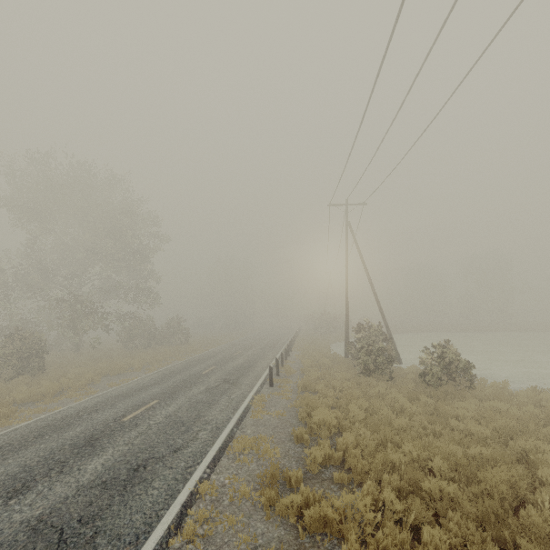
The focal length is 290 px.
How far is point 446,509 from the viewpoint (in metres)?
5.57

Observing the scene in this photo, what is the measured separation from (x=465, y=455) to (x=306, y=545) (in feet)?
15.9

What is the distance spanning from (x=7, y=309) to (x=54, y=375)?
9198 millimetres

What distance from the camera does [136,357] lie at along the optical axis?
960 inches

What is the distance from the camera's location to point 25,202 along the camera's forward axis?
24.6 metres

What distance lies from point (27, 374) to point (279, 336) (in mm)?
27600

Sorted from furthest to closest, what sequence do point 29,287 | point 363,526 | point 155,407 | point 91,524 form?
point 29,287 > point 155,407 > point 91,524 > point 363,526

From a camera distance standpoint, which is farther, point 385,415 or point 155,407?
point 155,407

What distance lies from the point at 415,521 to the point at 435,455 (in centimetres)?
212

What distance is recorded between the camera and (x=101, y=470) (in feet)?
22.2

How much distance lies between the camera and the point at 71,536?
480cm

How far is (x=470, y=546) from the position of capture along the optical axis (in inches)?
172

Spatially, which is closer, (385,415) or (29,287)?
(385,415)

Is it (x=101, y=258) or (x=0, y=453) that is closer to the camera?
(x=0, y=453)

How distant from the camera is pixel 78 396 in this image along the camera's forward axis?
548 inches

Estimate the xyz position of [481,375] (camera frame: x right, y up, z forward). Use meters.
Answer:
(12.33, -5.99, 17.14)

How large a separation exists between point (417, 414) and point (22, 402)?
1675cm

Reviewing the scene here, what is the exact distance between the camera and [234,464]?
7319mm

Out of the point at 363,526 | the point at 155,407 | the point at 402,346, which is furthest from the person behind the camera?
the point at 402,346

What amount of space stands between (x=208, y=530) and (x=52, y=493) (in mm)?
3386

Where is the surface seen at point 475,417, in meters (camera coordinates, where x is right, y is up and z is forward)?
(6.26, -4.47, 8.99)
